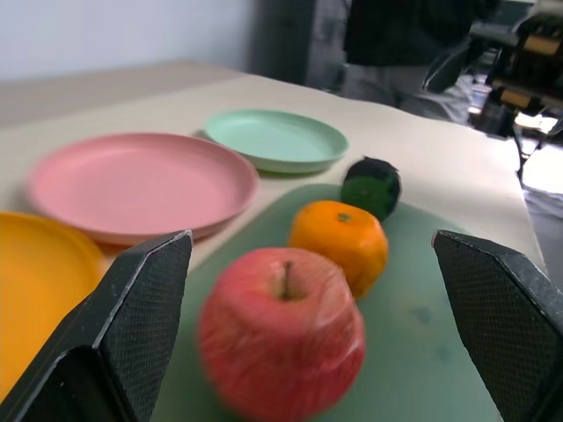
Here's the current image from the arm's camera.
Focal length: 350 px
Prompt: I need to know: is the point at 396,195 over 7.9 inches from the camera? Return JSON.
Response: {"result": true}

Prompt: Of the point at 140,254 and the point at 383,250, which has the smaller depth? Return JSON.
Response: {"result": "point at 140,254"}

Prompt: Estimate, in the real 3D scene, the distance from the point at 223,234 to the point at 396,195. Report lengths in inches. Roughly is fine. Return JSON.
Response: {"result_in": 6}

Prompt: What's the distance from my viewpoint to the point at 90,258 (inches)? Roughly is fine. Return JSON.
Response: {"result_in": 9}

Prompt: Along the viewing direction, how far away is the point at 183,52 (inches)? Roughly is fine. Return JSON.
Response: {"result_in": 36}

